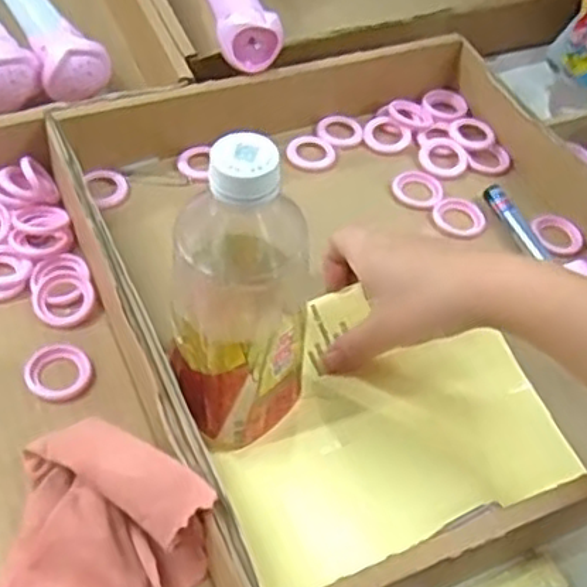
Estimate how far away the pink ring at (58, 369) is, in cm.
48.6
